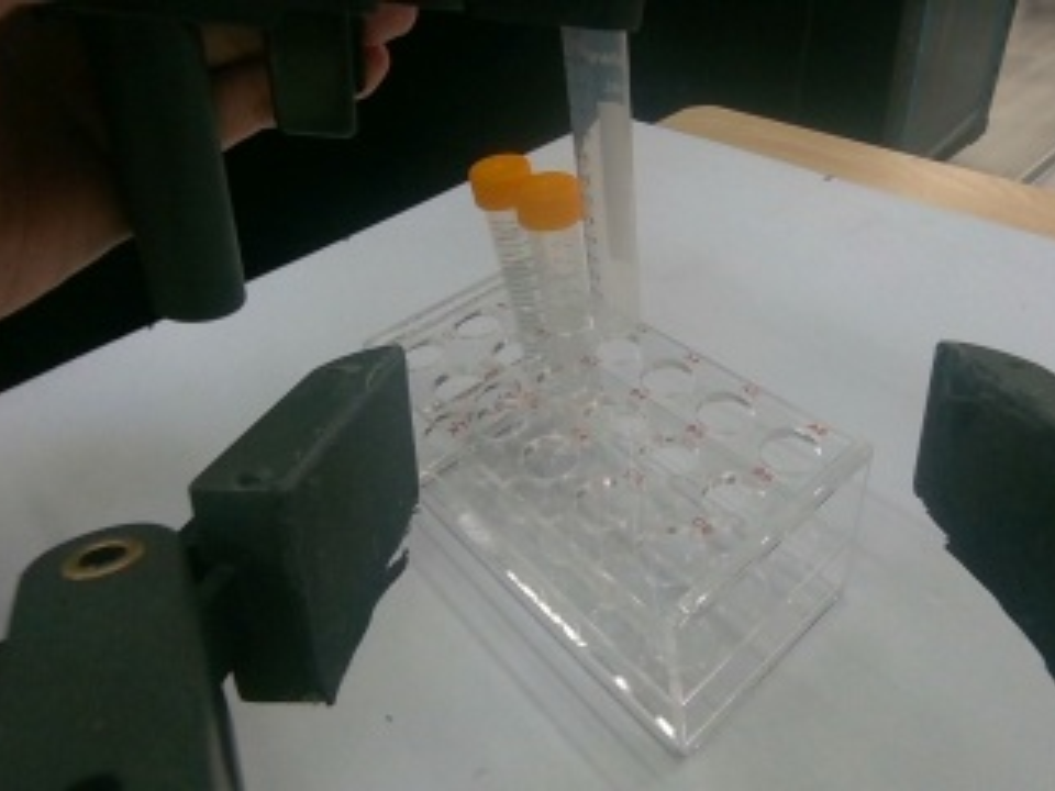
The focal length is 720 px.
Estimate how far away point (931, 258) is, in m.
0.392
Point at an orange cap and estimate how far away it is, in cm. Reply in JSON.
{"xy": [552, 196], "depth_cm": 21.9}
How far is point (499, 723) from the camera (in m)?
0.220
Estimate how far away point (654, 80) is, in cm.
133.9
